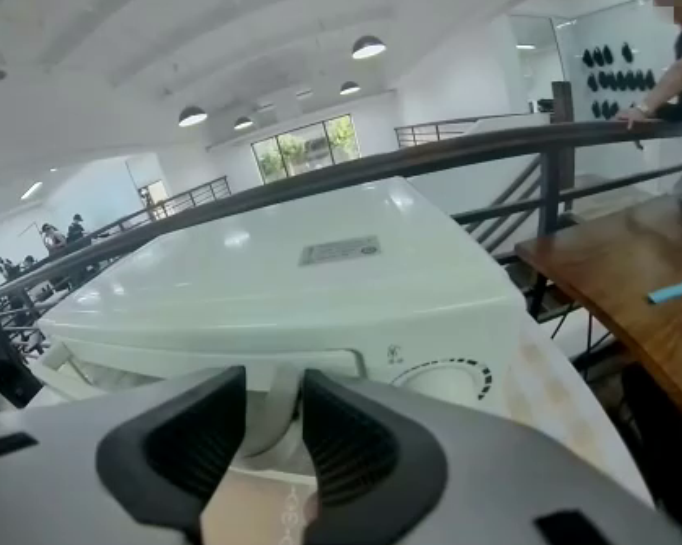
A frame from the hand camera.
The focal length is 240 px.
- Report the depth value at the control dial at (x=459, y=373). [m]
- 0.122 metres
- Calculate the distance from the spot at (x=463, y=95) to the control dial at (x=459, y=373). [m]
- 4.758 metres
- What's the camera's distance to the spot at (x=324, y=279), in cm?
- 13.0 centimetres
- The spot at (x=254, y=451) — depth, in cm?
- 9.9 centimetres
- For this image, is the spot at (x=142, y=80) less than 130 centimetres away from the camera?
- nope
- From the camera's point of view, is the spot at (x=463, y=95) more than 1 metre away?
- yep
